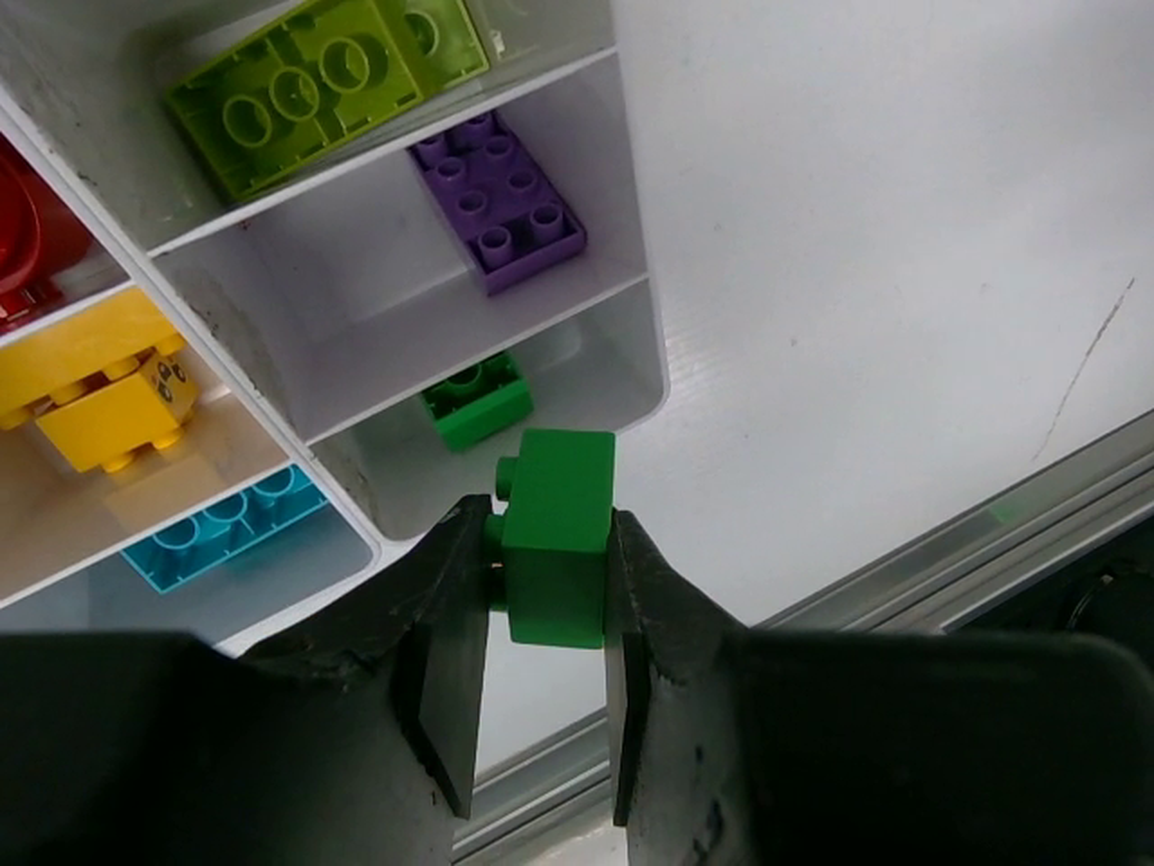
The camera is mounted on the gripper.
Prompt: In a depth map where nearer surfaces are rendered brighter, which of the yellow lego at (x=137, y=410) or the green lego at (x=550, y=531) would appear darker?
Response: the yellow lego

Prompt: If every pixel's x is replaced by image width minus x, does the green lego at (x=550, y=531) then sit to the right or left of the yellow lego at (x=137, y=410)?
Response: left

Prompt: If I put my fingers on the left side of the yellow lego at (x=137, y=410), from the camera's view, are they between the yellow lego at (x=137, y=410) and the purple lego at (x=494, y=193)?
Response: no

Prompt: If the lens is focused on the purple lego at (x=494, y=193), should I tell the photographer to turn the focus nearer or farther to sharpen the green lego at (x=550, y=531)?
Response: nearer

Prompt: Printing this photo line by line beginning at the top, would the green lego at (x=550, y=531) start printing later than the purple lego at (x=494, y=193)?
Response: yes

